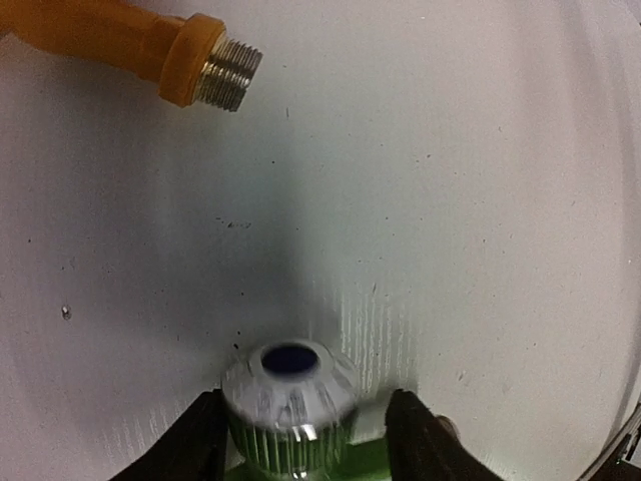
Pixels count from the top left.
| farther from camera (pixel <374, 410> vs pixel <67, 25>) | pixel <374, 410> |
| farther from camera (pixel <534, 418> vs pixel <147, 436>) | pixel <534, 418> |
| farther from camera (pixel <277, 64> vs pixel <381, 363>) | pixel <381, 363> |
